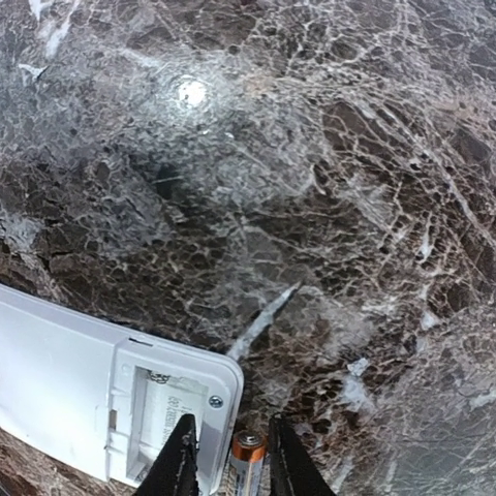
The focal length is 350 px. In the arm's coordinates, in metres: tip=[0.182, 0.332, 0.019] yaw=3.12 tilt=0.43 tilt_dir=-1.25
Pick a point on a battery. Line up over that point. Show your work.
Battery: pixel (249, 444)
Where the gripper would land: (233, 428)
Error right in the image ≈ 0.004 m
Error up in the image ≈ -0.009 m
Image right, in the arm's axes = (cos(yaw), sin(yaw)) = (cos(3.12), sin(3.12)) = (-1.000, 0.022)
Image up, in the arm's axes = (-sin(yaw), cos(yaw)) = (-0.022, -1.000)
Move = error right × image right + error up × image up = 0.004 × (-1.000, 0.022) + (-0.009) × (-0.022, -1.000) = (-0.004, 0.009) m
New position = tip + move = (0.182, 0.332) + (-0.004, 0.009) = (0.178, 0.341) m
Distance to move = √((-0.004)² + 0.009²) = 0.010 m
Already lined up (within 0.02 m)? 0.010 < 0.02, so yes
